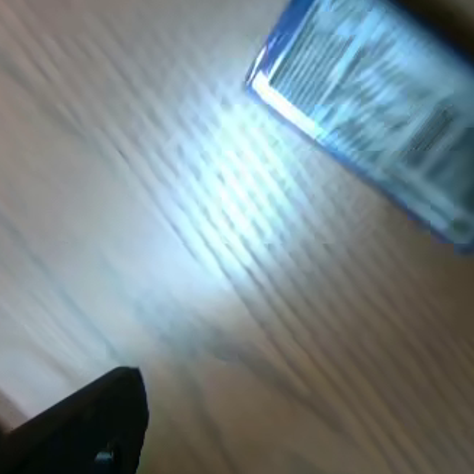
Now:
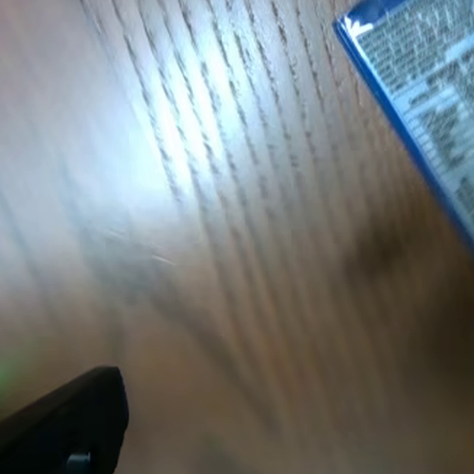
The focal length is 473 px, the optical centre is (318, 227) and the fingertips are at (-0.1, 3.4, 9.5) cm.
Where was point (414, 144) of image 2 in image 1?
[338, 155]
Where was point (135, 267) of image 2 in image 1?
[185, 325]
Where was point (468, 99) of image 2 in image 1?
[364, 104]
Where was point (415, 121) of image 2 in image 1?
[331, 136]
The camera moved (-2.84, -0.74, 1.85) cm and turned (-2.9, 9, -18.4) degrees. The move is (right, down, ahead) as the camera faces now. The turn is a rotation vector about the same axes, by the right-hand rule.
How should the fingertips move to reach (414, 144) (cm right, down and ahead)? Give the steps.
Match in image 1: (338, 155)
Lens distortion: small
Without the rotation = (338, 155) rotated by (2.9, -9, 18.4) degrees = (290, 129)
Disparity in x = 290 - 414 = -124 px
Pixels from centre = 290 - 318 = -28 px
Depth = (focal length * move right - pixels from centre * move ahead) / disparity = (473 * (-2.84) - (-28) * 1.85) / (-124) = (-1343.32 - (-51.8)) / (-124) = -1291.52 / (-124) = 10.4 cm
Right of the camera = (x - centre x) * depth / focal length = (414 - 318) * 10.4 / 473 = 2.1 cm
Down from the camera = (y - centre y) * depth / focal length = (144 - 227) * 10.4 / 473 = -1.8 cm
From the fingertips = (right, down, depth) - fingertips = (2.1, -1.8, 10.4) - (-0.1, 3.4, 9.5) = (2.2, -5.2, 0.9) cm
Would closing now pinch that exact spot? no
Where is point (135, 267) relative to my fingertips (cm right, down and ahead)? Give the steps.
Match in image 1: (185, 325)
Lens distortion: small
Without the rotation = (185, 325) rotated by (2.9, -9, 18.4) degrees = (81, 244)
Disparity in x = 81 - 135 = -54 px
Pixels from centre = 81 - 318 = -237 px
Depth = (focal length * move right - pixels from centre * move ahead) / disparity = (473 * (-2.84) - (-237) * 1.85) / (-54) = (-1343.32 - (-438.45)) / (-54) = -904.87 / (-54) = 16.8 cm
Right of the camera = (x - centre x) * depth / focal length = (135 - 318) * 16.8 / 473 = -6.5 cm
Down from the camera = (y - centre y) * depth / focal length = (267 - 227) * 16.8 / 473 = 1.4 cm
From the fingertips = (right, down, depth) - fingertips = (-6.5, 1.4, 16.8) - (-0.1, 3.4, 9.5) = (-6.4, -2.0, 7.3) cm
Would closing now pinch that exact spot? no
